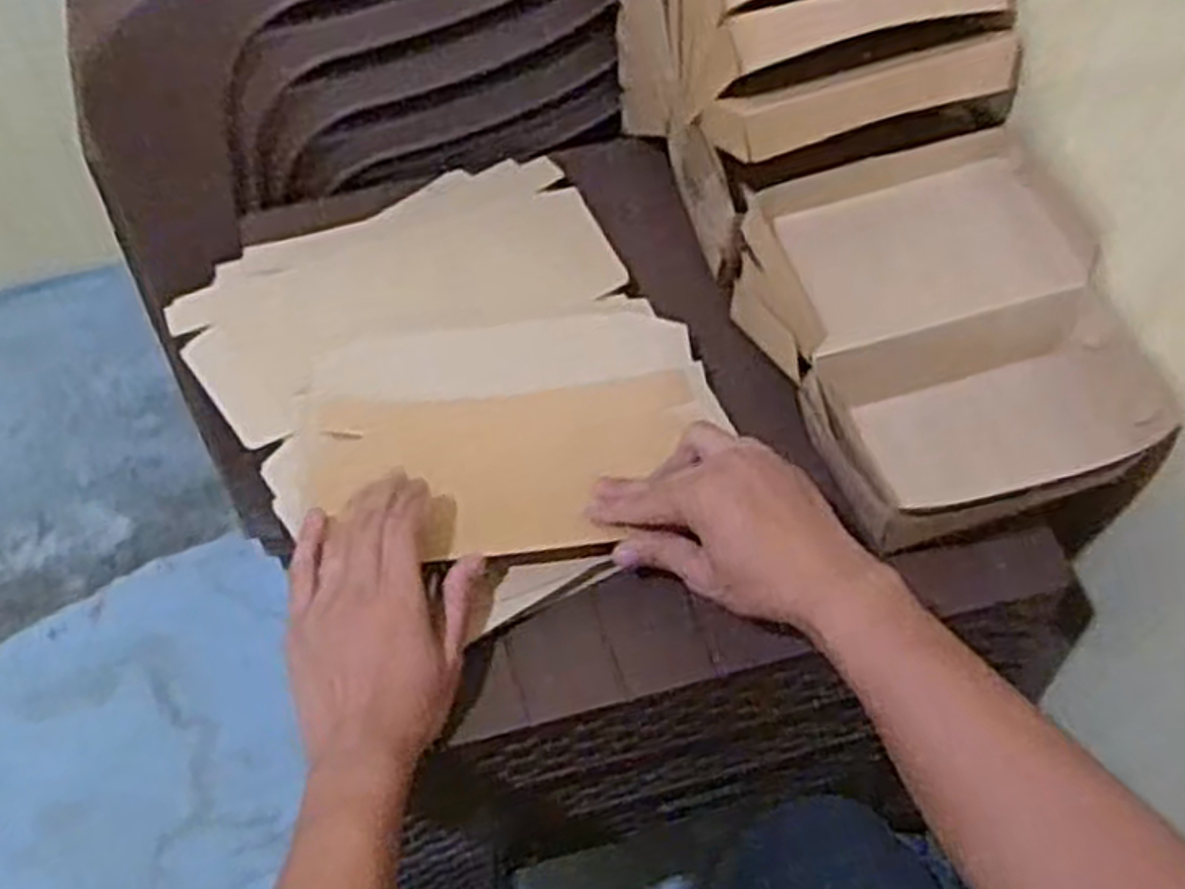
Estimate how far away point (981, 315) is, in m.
0.643
